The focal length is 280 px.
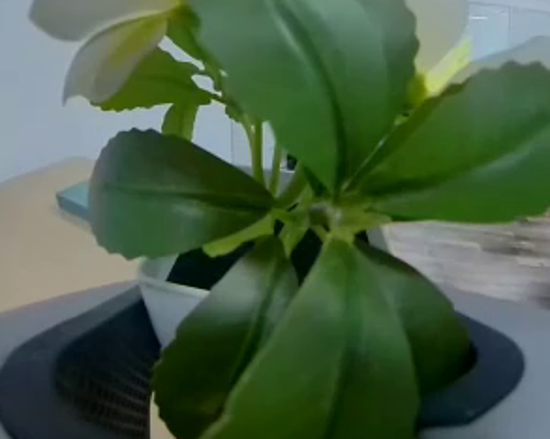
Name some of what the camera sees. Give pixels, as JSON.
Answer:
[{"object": "potted plant", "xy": [305, 237]}]

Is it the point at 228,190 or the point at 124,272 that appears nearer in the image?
the point at 228,190

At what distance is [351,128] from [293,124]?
0.02 metres

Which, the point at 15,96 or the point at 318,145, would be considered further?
the point at 15,96

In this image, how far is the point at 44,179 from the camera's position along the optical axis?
647 mm

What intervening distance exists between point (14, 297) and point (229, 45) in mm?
461

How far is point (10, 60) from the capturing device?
20.76 inches

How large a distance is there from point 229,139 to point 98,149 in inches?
43.82

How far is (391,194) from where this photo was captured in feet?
0.28

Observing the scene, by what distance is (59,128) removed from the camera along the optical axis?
0.75 metres

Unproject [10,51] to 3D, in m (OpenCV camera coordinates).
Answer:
(-0.754, -0.425, 0.515)

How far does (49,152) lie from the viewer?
747 mm

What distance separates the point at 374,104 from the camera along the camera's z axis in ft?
0.24

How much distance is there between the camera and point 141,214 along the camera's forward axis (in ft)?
0.30

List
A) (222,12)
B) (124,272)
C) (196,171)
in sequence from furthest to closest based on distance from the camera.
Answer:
1. (124,272)
2. (196,171)
3. (222,12)

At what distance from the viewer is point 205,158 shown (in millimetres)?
94

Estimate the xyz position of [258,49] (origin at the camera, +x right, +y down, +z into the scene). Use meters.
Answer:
(-0.004, -0.045, 0.067)
